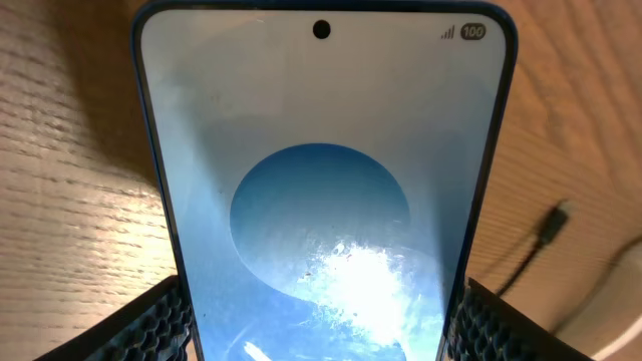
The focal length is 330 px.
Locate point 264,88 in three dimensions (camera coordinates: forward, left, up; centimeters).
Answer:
(6.7, 1.2, 1.9)

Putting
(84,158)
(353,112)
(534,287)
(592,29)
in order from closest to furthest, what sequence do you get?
(353,112), (84,158), (592,29), (534,287)

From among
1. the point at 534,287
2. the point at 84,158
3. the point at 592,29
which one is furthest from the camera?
the point at 534,287

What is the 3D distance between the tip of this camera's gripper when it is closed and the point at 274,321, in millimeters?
15

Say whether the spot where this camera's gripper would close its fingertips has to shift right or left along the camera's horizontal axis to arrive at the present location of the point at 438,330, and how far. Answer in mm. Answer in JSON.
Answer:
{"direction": "right", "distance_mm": 33}

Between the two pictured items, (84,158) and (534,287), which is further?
(534,287)

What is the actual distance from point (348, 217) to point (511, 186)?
0.138 meters

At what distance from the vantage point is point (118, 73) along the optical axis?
0.271 ft

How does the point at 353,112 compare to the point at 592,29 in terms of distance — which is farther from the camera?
the point at 592,29

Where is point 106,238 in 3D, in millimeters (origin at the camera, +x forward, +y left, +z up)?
(104, 70, -18)

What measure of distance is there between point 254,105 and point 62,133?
5.6cm

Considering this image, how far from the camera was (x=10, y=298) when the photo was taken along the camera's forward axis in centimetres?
10.2

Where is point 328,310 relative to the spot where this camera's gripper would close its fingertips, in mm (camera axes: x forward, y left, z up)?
(-8, -2, -1)

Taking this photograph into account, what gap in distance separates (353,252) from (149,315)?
49mm

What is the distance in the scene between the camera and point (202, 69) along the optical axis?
2.57 inches

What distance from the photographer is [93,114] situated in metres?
0.085

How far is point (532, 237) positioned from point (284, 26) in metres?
0.224

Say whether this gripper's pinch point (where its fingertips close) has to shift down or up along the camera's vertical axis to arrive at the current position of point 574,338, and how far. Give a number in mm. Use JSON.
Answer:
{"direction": "down", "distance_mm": 164}

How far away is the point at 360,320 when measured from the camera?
88 mm

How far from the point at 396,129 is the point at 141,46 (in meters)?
0.054

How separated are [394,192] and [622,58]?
0.536ft

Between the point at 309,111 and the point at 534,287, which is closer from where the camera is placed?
the point at 309,111

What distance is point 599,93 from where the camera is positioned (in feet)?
0.536

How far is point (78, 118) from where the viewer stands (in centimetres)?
8.4

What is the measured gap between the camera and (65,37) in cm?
7.5

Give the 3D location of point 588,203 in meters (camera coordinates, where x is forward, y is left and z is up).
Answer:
(0.224, -0.184, -0.015)

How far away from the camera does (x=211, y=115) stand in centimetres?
6.9
